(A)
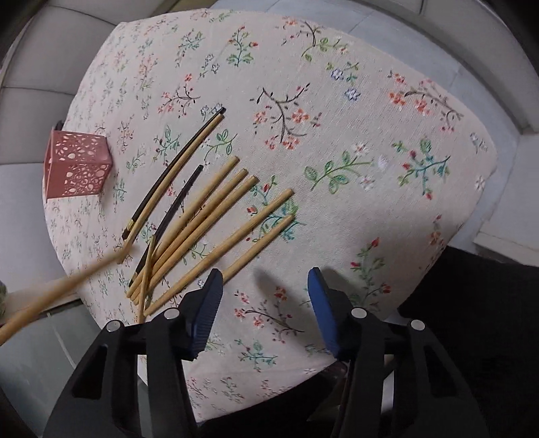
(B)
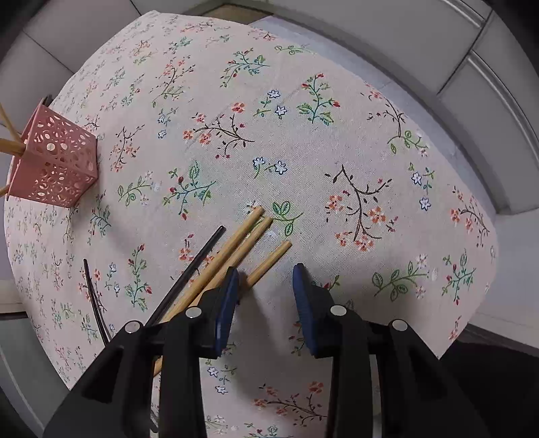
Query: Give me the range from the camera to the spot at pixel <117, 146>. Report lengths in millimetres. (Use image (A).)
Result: Relative to the camera, the spot at pixel <117, 146> sits at a depth of 216 mm.
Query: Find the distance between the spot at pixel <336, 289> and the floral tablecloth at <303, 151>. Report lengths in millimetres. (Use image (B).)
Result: The distance separating the spot at pixel <336, 289> and the floral tablecloth at <303, 151> is roughly 91 mm.
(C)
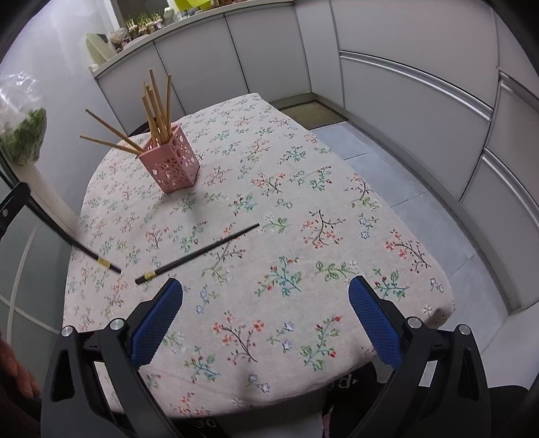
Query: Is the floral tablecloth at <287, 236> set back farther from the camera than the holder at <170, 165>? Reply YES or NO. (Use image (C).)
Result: NO
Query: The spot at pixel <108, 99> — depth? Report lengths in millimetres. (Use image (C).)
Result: The estimated depth of the spot at pixel <108, 99> from the camera is 780 mm.
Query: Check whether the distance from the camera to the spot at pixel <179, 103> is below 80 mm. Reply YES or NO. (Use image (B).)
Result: NO
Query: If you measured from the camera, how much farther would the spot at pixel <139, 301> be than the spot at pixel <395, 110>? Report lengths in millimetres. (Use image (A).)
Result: The offset in depth of the spot at pixel <139, 301> relative to the spot at pixel <395, 110> is 109 mm.
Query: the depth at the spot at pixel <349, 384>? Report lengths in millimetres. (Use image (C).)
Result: The camera's distance to the spot at pixel <349, 384> comes out to 302 mm.
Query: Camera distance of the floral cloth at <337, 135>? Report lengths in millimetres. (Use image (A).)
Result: Seen from the camera, the floral cloth at <337, 135> lies at a depth of 118 mm.
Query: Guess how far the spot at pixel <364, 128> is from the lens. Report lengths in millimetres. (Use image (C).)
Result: The spot at pixel <364, 128> is at a depth of 857 mm.
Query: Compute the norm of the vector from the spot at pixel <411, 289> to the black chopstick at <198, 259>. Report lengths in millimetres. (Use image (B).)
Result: The segment joining the spot at pixel <411, 289> and the black chopstick at <198, 259> has a length of 143 mm.
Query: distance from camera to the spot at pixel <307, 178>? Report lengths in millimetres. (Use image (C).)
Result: From where the picture was taken, the spot at pixel <307, 178> is about 293 mm away.
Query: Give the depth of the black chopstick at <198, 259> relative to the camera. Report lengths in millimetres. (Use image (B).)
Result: Looking through the camera, the black chopstick at <198, 259> is about 133 mm away.
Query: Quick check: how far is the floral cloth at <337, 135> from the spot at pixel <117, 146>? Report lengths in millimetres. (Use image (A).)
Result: As the crow flies, the floral cloth at <337, 135> to the spot at pixel <117, 146> is 270 mm.
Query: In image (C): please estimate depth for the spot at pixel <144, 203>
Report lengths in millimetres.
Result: The photo places the spot at pixel <144, 203> at a depth of 372 mm.
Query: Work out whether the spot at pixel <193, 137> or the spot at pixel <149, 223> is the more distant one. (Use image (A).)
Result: Looking at the spot at pixel <193, 137> and the spot at pixel <149, 223>, the one further back is the spot at pixel <149, 223>.
